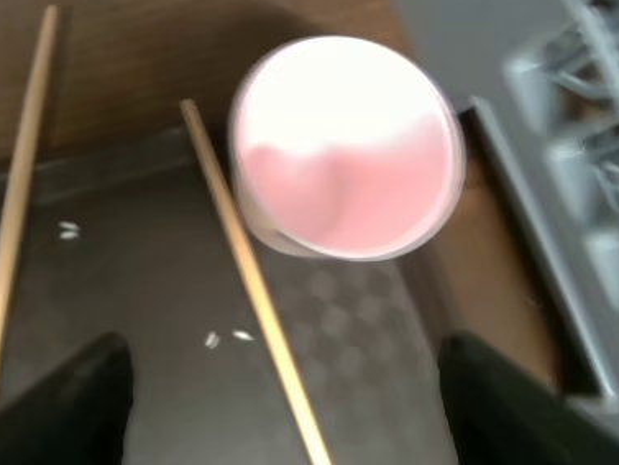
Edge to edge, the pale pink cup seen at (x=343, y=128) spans 7.8 centimetres.
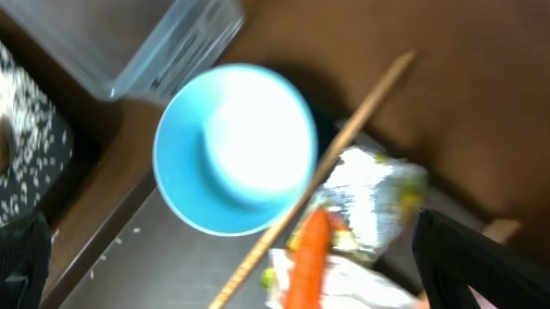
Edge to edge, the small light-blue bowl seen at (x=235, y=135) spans 12.0 centimetres.
